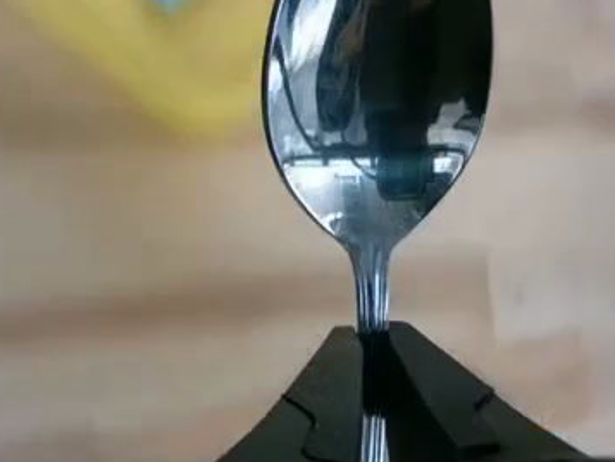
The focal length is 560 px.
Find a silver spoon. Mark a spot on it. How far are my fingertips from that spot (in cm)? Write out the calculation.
Where the fingertips would meet: at (363, 348), depth ≈ 11.0 cm
Silver spoon: at (378, 57), depth ≈ 9.4 cm
Forward = object depth - fingertip depth = 9.4 - 11.0 = -1.6 cm
Right of the fingertips ≈ 0.1 cm
Down from the fingertips ≈ -5.2 cm
Straight-line distance = √(forward² + right² + down²) = √((-1.6)² + 0.1² + (-5.2)²) = 5.4 cm
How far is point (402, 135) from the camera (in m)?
0.10
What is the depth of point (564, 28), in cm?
25.9
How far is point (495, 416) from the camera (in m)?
0.07
